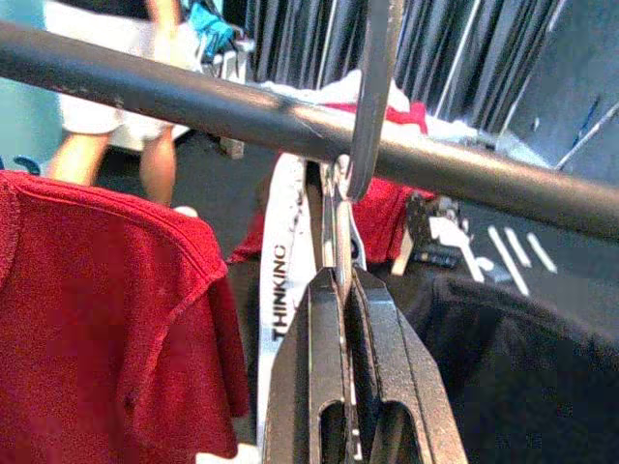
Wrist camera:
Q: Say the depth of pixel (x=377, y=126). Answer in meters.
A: 0.07 meters
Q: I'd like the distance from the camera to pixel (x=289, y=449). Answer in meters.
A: 0.06 meters
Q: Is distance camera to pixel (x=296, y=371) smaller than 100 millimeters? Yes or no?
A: yes
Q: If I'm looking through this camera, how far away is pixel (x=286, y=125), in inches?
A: 5 inches
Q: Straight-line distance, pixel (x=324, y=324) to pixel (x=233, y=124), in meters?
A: 0.08 meters
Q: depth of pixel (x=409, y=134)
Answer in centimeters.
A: 14 centimeters
